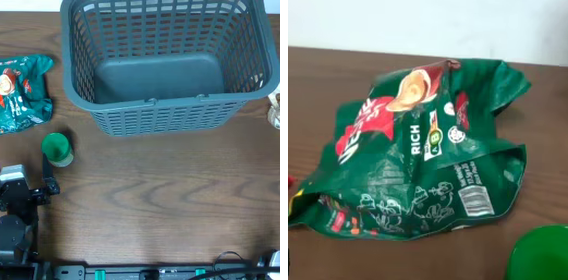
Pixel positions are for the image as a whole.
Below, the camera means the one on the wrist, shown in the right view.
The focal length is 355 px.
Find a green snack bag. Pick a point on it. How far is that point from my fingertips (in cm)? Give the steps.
Where the fingertips would meet: at (453, 249), depth ≈ 9.5 cm
Green snack bag: at (416, 156), depth ≈ 27.7 cm
Ahead = object depth - fingertip depth = 27.7 - 9.5 = 18.2 cm
Right of the fingertips ≈ -3.0 cm
Down from the fingertips ≈ -0.8 cm
Total distance = sqrt(ahead^2 + right^2 + down^2) = sqrt(18.2^2 + (-3.0)^2 + (-0.8)^2) = 18.5 cm
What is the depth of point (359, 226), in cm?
29.5
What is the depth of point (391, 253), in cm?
29.0
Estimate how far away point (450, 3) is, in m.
0.58
